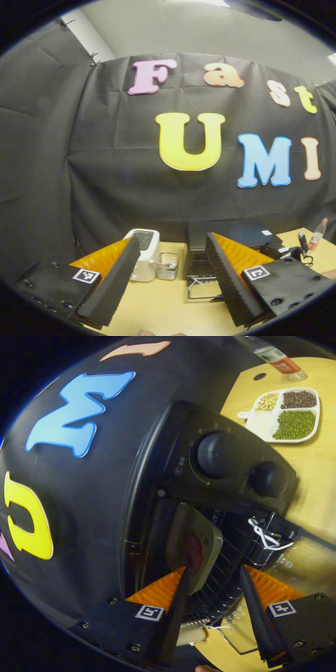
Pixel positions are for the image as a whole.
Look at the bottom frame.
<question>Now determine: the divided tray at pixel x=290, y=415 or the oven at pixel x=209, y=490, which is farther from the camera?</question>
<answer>The divided tray</answer>
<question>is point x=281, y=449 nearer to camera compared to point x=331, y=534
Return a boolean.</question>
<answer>False</answer>
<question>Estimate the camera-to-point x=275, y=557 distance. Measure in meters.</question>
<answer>0.126 m</answer>
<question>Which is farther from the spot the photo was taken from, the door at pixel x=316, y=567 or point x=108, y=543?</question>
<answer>Point x=108, y=543</answer>
